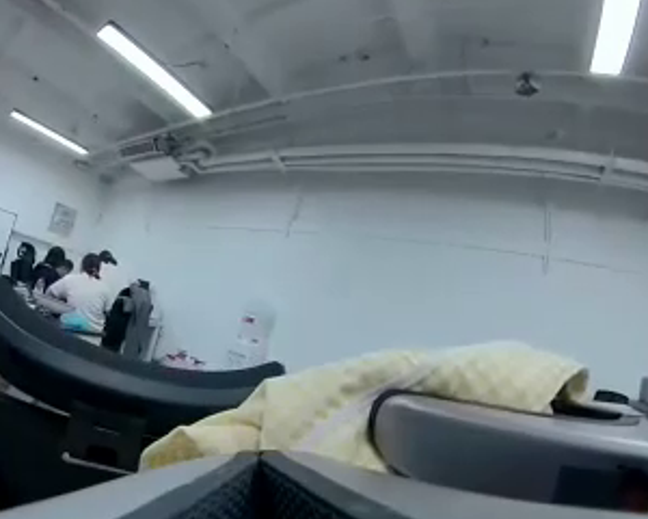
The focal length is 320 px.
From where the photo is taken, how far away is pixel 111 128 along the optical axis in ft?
13.45

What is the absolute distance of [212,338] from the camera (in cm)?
339.3

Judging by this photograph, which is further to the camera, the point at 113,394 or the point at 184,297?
the point at 184,297

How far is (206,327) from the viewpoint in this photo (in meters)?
3.46

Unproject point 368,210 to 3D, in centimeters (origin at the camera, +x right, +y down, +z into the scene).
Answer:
(43.7, -47.7, 326.2)

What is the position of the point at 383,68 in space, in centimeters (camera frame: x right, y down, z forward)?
(64.0, -189.3, 310.9)

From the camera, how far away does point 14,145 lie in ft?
11.51

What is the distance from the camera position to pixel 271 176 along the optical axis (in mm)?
3867

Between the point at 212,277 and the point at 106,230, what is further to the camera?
the point at 106,230

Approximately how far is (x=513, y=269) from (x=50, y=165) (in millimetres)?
6318

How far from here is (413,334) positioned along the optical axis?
107.29 inches

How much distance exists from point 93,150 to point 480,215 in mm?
4868

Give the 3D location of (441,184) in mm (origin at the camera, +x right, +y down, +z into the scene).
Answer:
(1112, -702, 3088)

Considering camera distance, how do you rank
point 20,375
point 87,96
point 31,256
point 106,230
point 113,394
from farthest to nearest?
point 106,230 > point 87,96 > point 31,256 > point 20,375 > point 113,394

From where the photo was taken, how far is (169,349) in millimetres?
3553

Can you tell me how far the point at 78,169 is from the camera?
14.950 ft

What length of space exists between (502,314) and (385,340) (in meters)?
0.97

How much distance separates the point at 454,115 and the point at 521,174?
0.90 m

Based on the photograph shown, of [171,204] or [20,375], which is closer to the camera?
[20,375]

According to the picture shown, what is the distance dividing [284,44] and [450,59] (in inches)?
60.81

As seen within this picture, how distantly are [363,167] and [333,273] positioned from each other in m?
1.02

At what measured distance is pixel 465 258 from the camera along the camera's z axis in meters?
2.79

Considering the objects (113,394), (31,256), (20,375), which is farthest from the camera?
(31,256)
